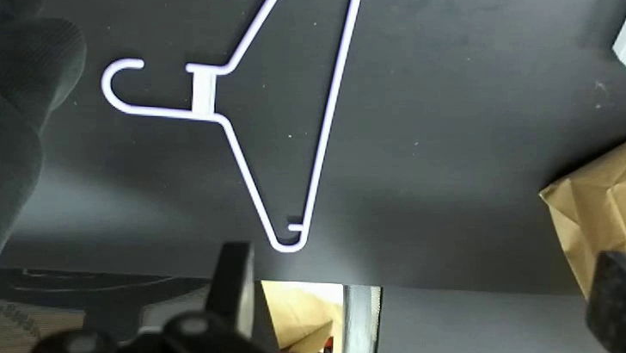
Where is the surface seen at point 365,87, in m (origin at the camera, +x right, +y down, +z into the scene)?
(0.046, -0.078, 0.559)

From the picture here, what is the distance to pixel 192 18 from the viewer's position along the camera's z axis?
506 mm

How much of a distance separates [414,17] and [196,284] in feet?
1.601

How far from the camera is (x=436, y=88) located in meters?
0.565

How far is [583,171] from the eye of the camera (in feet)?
2.015

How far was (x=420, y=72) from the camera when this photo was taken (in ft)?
1.816

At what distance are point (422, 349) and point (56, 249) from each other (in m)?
0.442

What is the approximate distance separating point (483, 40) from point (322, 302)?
1.520 metres

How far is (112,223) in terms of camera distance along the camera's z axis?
648 mm

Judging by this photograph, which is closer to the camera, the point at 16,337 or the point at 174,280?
the point at 174,280

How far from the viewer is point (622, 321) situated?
0.144 metres

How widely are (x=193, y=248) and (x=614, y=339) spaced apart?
570 mm

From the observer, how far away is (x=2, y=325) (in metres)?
1.513

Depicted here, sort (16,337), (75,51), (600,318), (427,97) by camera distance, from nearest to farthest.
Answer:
(600,318), (75,51), (427,97), (16,337)

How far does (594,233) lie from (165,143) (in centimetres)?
39.5

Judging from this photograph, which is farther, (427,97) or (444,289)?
(444,289)

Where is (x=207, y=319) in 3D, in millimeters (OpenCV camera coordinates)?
(-20, 27, 116)

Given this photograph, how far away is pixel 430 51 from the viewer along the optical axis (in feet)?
1.773

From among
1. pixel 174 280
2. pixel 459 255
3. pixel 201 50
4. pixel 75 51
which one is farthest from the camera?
pixel 174 280

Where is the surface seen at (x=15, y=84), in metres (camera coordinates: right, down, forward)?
(-0.125, -0.038, 0.265)

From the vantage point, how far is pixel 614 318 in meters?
0.148

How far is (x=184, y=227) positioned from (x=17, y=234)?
173mm

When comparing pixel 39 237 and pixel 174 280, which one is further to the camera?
pixel 174 280
